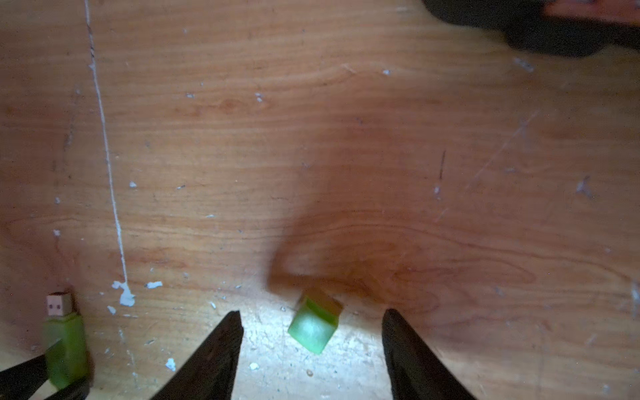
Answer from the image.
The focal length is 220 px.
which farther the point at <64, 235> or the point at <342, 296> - the point at <64, 235>
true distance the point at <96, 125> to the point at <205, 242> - 3.5 in
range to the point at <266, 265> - 4.4 in
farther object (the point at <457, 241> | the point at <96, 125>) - the point at <96, 125>
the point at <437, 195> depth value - 3.7 in
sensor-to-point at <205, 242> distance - 4.6 in
